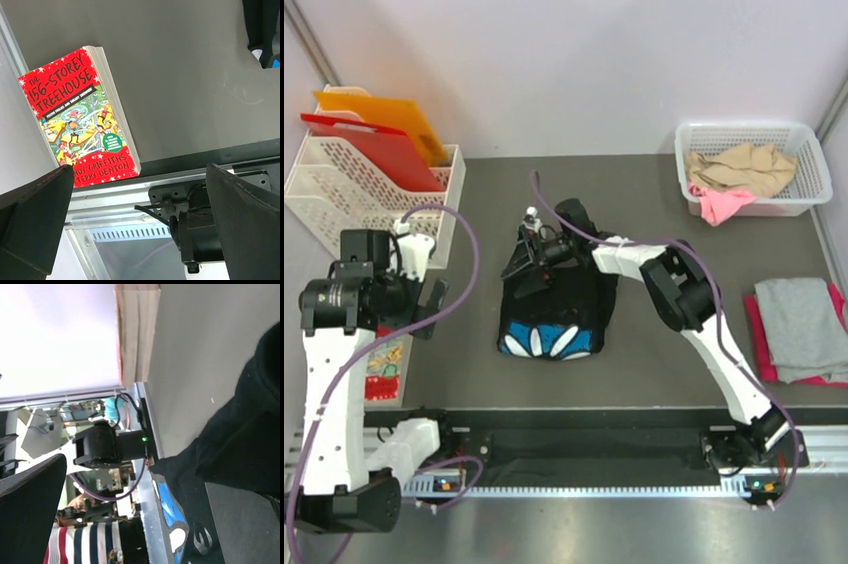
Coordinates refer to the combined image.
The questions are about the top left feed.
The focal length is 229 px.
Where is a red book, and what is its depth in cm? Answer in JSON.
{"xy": [79, 116], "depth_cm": 34.0}
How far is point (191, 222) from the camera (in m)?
0.282
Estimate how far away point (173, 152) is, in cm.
38.3
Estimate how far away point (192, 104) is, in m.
0.347
